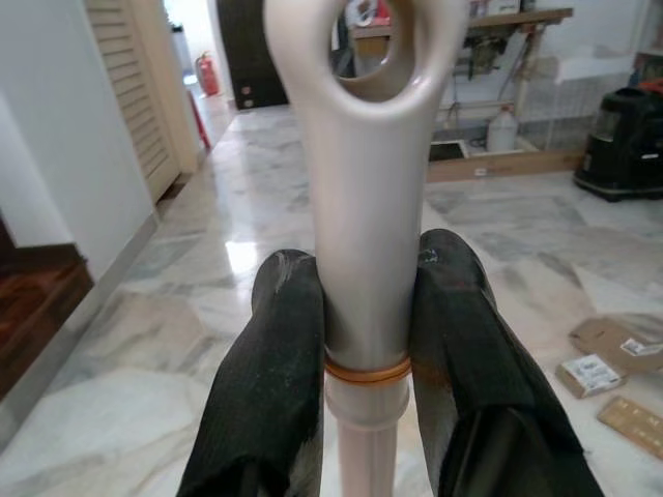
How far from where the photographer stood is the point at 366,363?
0.293 ft

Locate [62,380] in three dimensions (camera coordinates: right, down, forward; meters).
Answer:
(-0.731, 0.360, 1.126)

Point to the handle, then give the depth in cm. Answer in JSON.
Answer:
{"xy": [366, 216], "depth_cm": 7.2}

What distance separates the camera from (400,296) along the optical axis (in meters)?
0.084

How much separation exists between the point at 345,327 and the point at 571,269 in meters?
1.457

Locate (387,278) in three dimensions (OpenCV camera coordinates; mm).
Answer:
(10, 6, 80)

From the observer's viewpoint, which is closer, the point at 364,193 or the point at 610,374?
the point at 364,193

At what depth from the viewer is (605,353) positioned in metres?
1.027

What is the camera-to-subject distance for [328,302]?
0.084 meters

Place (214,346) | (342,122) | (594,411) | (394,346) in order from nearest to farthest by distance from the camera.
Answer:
(342,122)
(394,346)
(594,411)
(214,346)

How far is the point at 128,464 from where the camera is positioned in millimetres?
893

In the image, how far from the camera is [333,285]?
8.2 centimetres

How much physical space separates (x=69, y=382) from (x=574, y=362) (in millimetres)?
1278

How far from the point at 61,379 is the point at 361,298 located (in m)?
1.331

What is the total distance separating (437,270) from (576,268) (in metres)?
1.456

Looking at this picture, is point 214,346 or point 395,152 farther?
point 214,346

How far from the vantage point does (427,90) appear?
0.065 meters

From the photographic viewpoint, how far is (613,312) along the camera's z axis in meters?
1.151
